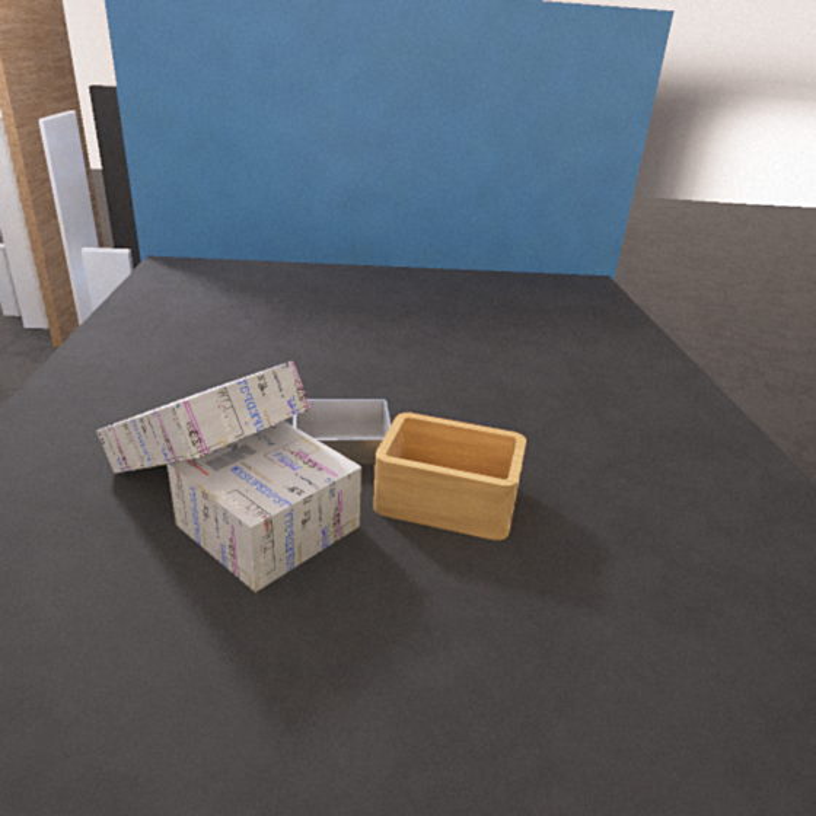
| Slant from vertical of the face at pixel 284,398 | 31 degrees |
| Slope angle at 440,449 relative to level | 90 degrees |
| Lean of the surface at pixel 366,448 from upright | 0 degrees |
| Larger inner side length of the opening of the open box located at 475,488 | 10.3 centimeters |
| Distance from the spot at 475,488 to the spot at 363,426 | 19.5 centimeters |
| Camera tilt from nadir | 60 degrees |
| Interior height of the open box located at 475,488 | 4.8 centimeters |
